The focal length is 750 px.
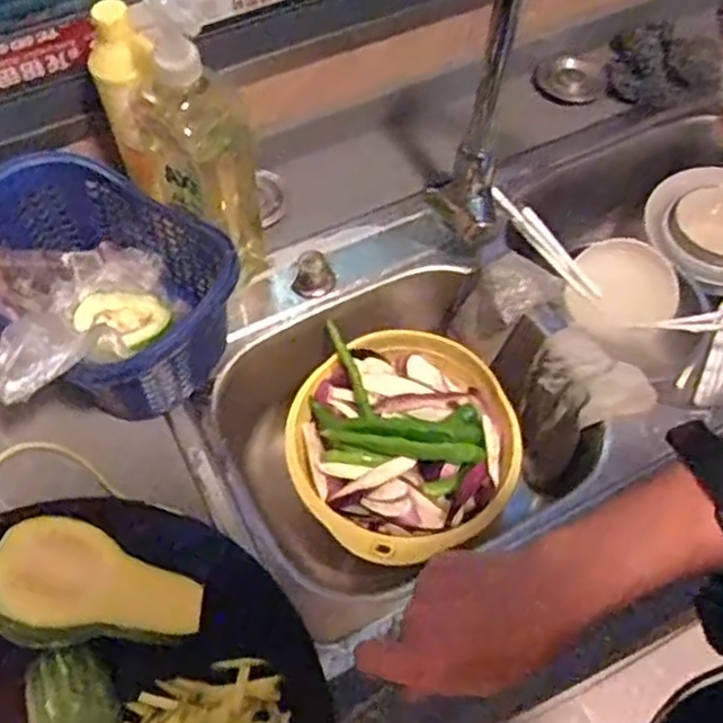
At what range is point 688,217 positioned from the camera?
2.902 feet

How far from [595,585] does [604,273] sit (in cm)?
51.1

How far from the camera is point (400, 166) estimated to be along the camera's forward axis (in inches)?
33.27

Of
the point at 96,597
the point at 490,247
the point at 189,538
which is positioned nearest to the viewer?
the point at 96,597

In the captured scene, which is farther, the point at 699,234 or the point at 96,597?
the point at 699,234

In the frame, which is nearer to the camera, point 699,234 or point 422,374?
point 422,374

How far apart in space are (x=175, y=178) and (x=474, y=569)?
0.42 metres

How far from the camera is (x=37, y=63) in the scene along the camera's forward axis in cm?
65.2

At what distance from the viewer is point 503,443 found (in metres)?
0.73

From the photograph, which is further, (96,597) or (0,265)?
(0,265)

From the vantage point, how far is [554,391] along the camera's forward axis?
0.72 m

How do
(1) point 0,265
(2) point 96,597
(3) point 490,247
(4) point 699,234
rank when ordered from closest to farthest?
(2) point 96,597 → (1) point 0,265 → (3) point 490,247 → (4) point 699,234

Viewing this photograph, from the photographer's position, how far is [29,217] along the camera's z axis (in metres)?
0.71

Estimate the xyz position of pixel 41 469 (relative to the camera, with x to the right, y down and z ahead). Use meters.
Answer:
(-0.321, 0.108, 0.742)

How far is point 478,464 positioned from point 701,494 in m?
0.34

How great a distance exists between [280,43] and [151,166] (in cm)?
19.0

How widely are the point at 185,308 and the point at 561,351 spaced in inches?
14.28

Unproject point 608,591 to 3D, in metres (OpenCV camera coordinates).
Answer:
(0.128, 0.120, 0.395)

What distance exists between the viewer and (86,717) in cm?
47.4

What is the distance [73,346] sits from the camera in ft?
1.85

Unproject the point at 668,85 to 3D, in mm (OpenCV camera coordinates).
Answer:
(336, -303, 830)

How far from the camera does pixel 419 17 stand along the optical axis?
785 mm

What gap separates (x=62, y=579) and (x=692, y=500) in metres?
0.39
